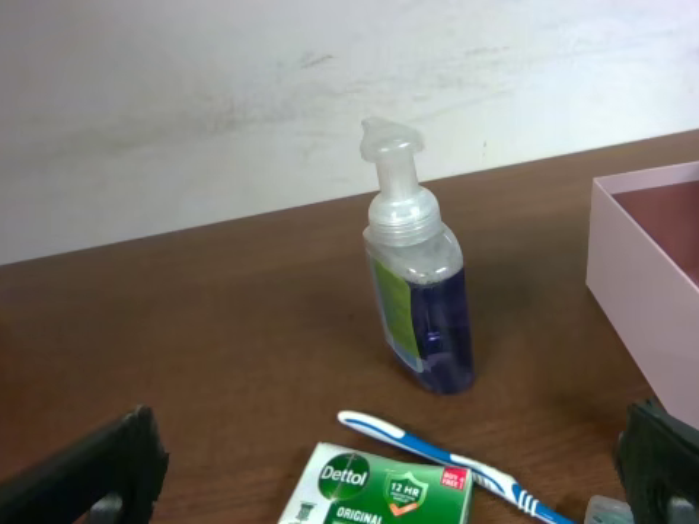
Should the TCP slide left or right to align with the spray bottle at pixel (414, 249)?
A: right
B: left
A

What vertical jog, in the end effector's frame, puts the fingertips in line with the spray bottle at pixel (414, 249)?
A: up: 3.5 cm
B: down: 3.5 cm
B

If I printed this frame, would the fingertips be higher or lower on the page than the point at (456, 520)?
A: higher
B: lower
A

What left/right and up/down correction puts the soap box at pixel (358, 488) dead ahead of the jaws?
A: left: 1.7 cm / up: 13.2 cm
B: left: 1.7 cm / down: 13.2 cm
B

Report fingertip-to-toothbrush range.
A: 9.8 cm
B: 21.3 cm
B

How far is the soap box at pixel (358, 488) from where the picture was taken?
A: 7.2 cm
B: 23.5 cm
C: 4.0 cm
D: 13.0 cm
B

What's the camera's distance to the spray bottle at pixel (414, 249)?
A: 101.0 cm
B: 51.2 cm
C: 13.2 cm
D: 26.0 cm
D

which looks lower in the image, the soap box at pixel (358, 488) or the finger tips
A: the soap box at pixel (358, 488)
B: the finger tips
A

